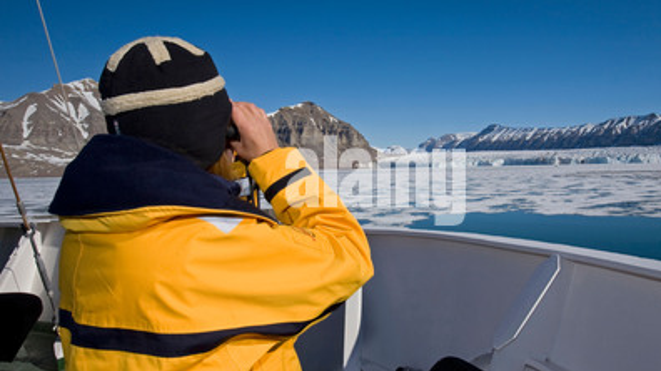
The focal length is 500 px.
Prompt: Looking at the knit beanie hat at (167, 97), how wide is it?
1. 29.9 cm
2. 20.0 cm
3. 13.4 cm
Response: 2. 20.0 cm

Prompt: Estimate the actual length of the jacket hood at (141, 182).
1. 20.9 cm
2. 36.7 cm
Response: 2. 36.7 cm

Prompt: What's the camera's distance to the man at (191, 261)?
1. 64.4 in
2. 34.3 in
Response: 2. 34.3 in

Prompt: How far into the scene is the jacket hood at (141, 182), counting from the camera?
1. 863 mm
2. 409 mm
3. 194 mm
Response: 1. 863 mm

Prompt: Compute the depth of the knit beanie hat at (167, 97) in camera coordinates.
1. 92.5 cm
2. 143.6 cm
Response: 1. 92.5 cm

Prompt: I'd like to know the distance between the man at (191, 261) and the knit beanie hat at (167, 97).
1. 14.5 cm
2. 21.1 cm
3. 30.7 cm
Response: 3. 30.7 cm

